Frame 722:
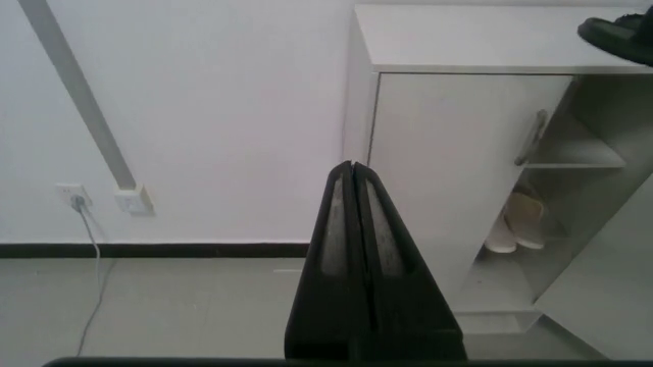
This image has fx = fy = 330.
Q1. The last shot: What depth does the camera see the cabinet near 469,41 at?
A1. 517 mm.

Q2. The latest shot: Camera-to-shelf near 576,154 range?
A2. 722 mm.

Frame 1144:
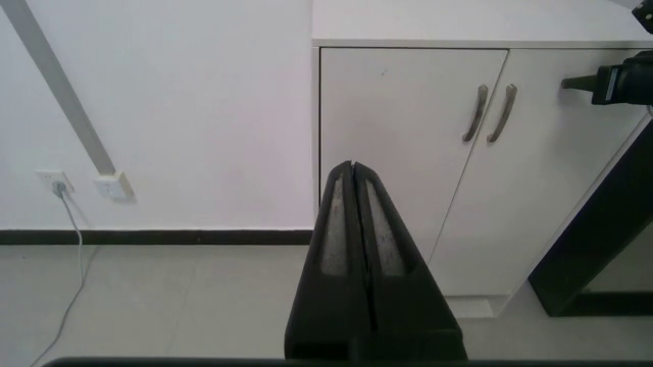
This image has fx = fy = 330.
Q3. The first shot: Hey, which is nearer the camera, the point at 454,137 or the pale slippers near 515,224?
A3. The point at 454,137.

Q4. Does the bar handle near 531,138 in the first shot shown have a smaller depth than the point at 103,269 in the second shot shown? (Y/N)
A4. Y.

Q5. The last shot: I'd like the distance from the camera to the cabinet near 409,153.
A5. 617 mm.

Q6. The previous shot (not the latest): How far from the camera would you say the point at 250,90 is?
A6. 819 mm.

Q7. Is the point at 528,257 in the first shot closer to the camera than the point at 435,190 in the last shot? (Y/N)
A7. N.

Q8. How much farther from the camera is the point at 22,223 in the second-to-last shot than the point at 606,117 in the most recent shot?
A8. 544 mm.

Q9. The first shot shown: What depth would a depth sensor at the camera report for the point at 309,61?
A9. 774 mm.

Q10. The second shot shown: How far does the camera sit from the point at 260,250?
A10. 1263 mm.

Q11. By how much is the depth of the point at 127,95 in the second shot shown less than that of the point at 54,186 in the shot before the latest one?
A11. 137 mm.

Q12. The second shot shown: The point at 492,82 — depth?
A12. 528 mm.

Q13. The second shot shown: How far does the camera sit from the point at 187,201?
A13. 1137 mm.

